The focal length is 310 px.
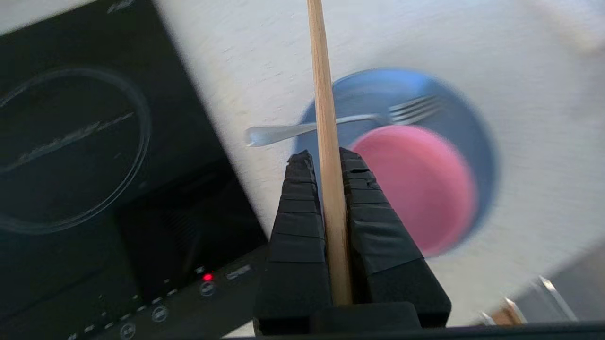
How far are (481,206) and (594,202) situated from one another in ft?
0.38

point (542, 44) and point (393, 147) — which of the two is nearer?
point (393, 147)

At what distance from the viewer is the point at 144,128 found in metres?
0.35

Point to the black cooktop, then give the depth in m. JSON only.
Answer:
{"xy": [95, 165], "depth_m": 0.335}

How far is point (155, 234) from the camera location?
1.007ft

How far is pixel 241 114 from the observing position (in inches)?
13.74

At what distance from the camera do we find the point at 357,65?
0.36m

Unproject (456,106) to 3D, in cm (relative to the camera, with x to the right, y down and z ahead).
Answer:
(15.8, -6.9, 31.1)

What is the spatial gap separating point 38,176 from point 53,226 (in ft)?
0.21

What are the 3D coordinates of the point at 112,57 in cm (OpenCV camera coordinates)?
(-23.4, -14.5, 38.1)

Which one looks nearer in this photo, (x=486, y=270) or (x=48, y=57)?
(x=486, y=270)

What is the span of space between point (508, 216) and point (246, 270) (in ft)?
0.85

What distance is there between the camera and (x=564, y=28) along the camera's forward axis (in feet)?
1.18

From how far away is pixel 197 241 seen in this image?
30.2cm

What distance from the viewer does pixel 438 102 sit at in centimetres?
31.8

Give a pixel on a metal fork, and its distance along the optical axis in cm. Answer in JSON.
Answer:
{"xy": [360, 118], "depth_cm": 33.3}

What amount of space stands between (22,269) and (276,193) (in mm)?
258

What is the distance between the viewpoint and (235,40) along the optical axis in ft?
1.26
